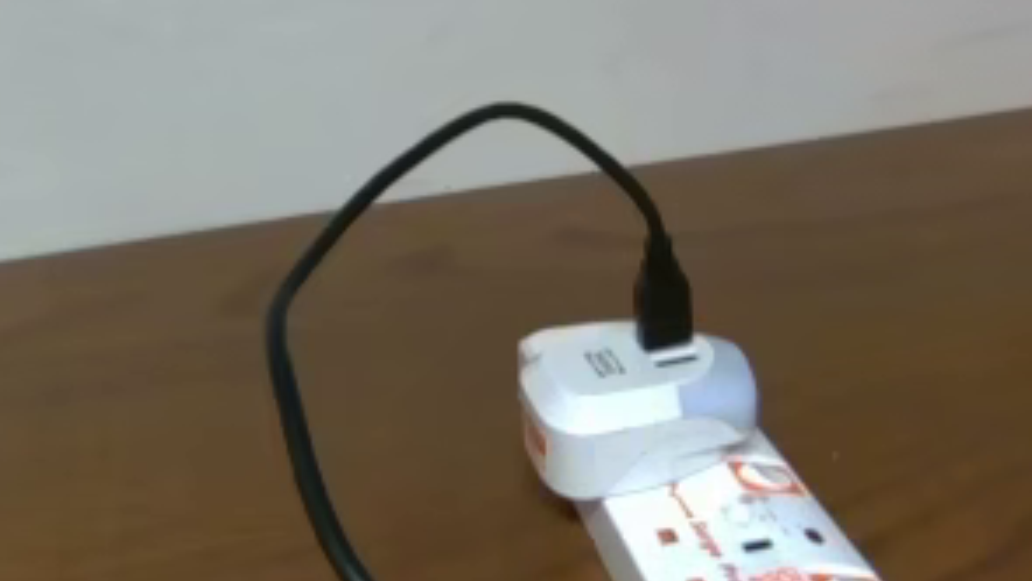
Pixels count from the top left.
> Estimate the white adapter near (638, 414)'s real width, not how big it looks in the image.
~0.049 meters
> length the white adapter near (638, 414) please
~0.070 meters
